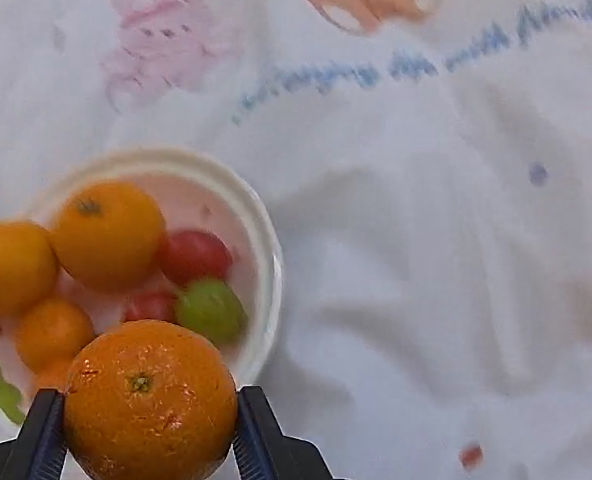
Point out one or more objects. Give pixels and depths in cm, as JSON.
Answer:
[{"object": "orange", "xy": [150, 407], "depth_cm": 9.9}]

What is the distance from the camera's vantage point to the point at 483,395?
202 millimetres

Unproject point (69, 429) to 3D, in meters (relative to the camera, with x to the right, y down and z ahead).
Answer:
(-0.050, 0.043, 0.098)

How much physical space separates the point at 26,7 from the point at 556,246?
48.4cm

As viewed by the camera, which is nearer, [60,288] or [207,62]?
[60,288]

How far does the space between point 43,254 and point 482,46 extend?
0.285m

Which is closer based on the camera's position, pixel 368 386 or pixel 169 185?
pixel 368 386

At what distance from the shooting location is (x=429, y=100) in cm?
27.1

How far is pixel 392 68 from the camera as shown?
0.941 feet

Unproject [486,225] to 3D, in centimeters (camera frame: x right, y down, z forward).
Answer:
(9.4, -0.8, 23.0)

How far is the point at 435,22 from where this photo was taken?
29.2cm

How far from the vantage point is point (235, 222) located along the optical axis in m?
0.260

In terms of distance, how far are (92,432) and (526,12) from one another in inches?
12.70

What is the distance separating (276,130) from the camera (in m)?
0.275

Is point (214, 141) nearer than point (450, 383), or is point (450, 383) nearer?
point (450, 383)

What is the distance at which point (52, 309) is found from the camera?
239 mm

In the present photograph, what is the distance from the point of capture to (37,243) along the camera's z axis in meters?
0.240

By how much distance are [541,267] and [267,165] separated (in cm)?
15.2
